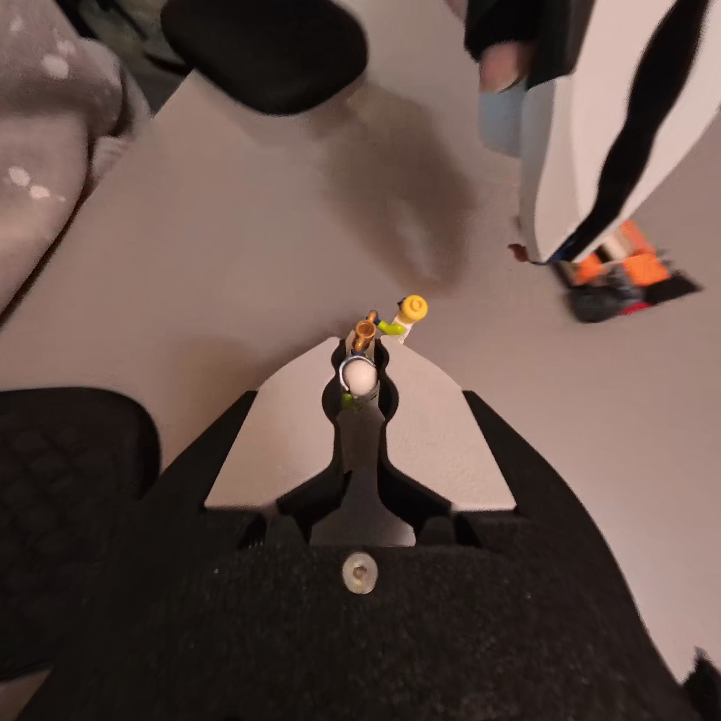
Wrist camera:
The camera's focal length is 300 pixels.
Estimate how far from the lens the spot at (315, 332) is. around 188 millimetres
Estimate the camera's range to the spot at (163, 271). around 201 millimetres
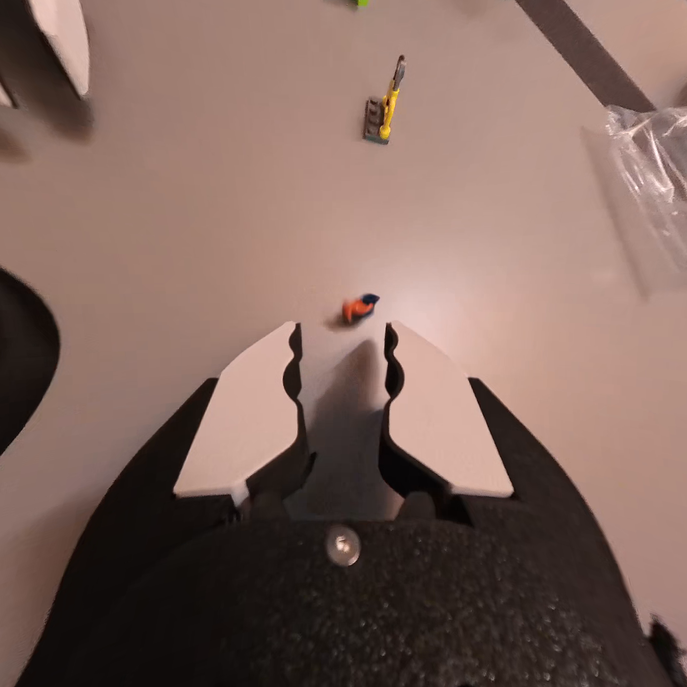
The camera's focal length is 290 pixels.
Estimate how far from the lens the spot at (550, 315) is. around 182 millimetres
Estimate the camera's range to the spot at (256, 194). around 167 millimetres
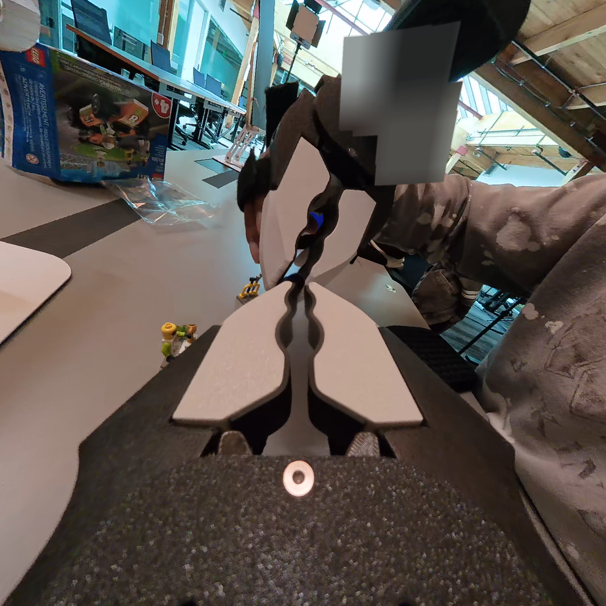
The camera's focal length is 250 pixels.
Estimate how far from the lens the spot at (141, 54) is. around 4179 millimetres
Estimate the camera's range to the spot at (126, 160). around 394 millimetres
